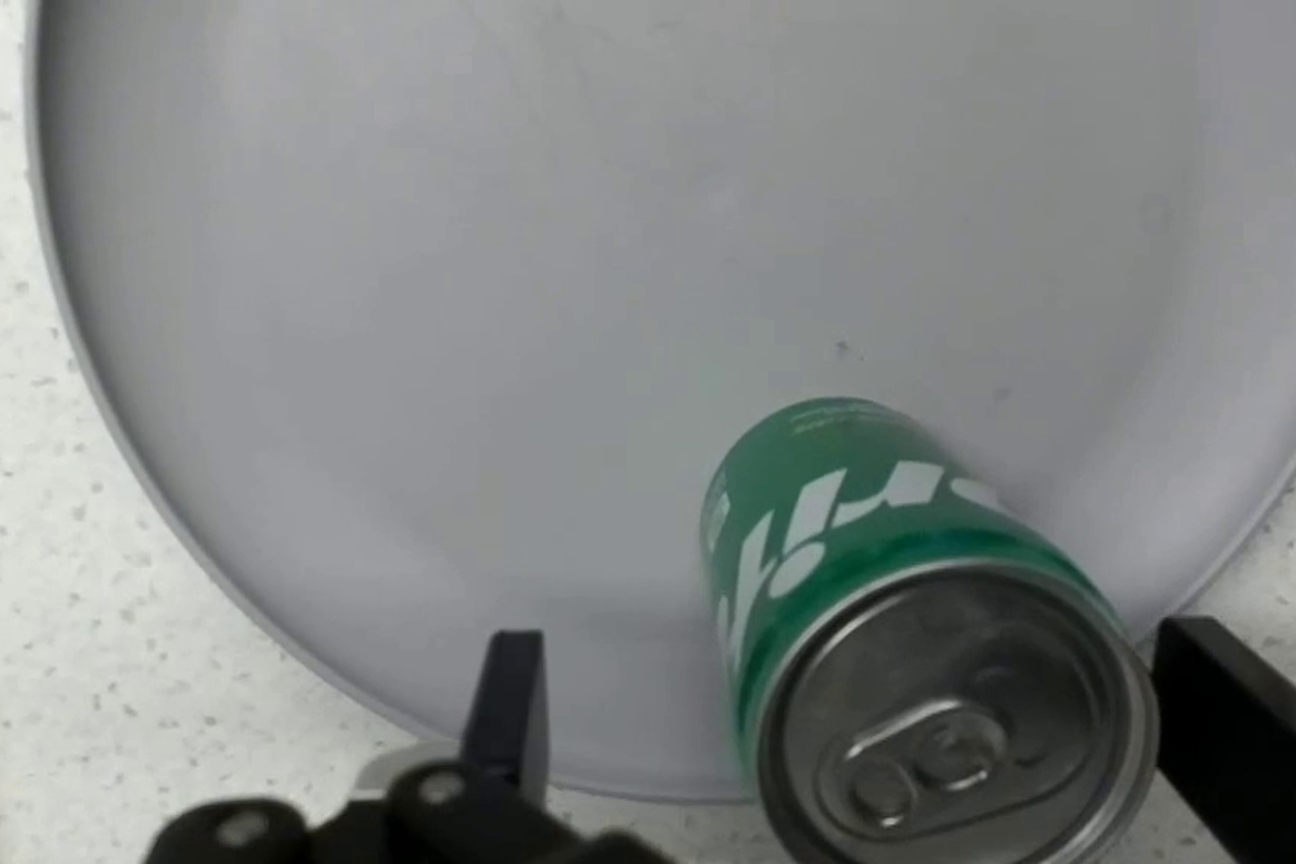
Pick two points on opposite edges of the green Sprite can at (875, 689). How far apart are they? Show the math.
Real span ≈ 5.4 cm
Endpoints: (762, 803), (1035, 530)
Span in pixels = √((1035 - 762)² + (803 - 530)²) = 386 px
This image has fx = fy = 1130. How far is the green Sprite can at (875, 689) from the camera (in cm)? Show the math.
Depth = focal length · real span / span in pixels = 1130 · 5.4 / 386 = 15.8 cm
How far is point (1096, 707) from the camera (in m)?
0.158
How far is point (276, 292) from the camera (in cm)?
23.6
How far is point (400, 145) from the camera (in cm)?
23.0
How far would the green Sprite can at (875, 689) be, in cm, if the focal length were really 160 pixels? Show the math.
Depth = focal length · real span / span in pixels = 160 · 5.4 / 386 = 2.2 cm
